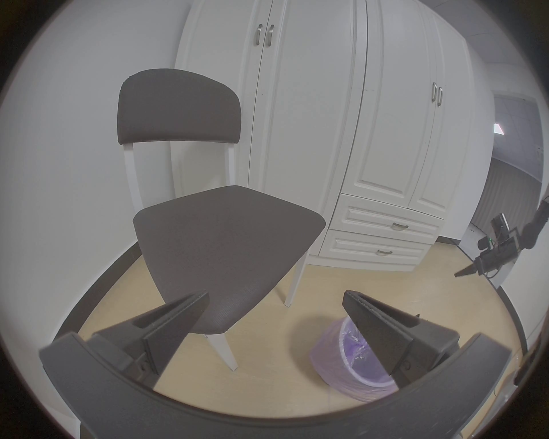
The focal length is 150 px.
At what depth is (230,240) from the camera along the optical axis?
24.8 centimetres

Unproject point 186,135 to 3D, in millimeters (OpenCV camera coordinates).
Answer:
(-245, -237, 343)

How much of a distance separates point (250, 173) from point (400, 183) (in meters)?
0.69

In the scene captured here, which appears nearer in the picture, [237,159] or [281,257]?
[281,257]

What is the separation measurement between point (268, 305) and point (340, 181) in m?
0.61

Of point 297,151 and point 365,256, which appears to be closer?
point 297,151

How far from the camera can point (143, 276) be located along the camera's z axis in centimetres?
57.1

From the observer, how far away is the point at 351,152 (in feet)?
1.71

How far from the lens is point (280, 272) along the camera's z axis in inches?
8.40

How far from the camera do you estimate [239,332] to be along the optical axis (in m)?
0.46

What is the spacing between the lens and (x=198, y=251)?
21.4 centimetres

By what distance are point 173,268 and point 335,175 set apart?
61.5 cm

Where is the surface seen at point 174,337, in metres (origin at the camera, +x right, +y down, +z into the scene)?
(-0.050, 0.059, 0.053)

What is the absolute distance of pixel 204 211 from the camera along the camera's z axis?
0.33 m

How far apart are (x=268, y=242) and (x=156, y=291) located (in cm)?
66.0

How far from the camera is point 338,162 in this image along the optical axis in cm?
54.7

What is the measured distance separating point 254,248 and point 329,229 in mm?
552

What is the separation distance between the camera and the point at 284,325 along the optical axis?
51.0 cm

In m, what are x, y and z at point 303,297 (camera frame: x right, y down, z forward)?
(0.138, 0.358, 0.637)

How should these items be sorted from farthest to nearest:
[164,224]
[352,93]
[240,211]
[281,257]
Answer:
[352,93] → [240,211] → [164,224] → [281,257]

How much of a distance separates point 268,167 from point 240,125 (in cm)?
19.6

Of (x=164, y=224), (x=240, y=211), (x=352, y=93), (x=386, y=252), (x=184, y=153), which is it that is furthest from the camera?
(x=386, y=252)

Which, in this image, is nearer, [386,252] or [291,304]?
[291,304]
